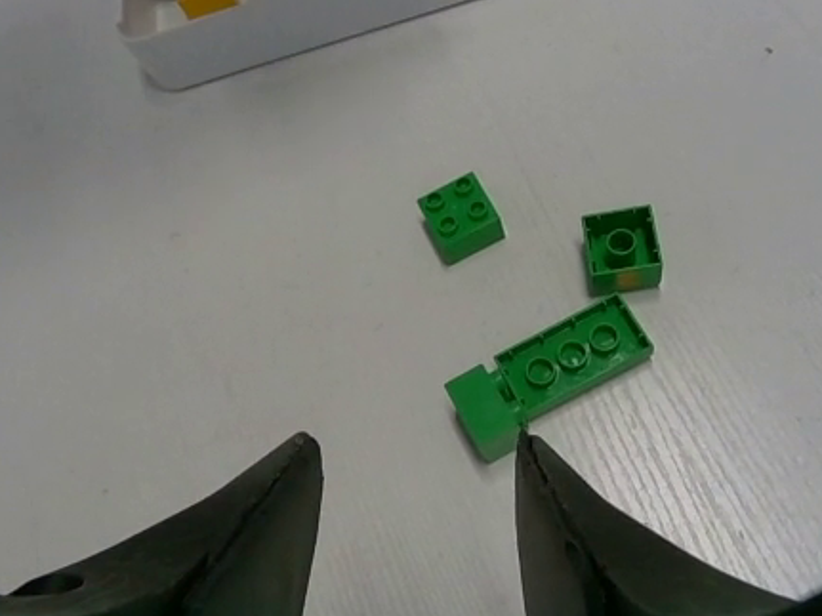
<question>Suppose a robot labels objects in order along a horizontal pass, and the long green brick at (597, 344) gets an earlier label than the small green brick at (458, 210). Did it start at the left or right?</question>
<answer>right</answer>
<question>Looking from the camera, where would a wedge on the small green brick at (458, 210) stop it from drifting sideways into the long green brick at (597, 344), right or left?</question>
<answer>right</answer>
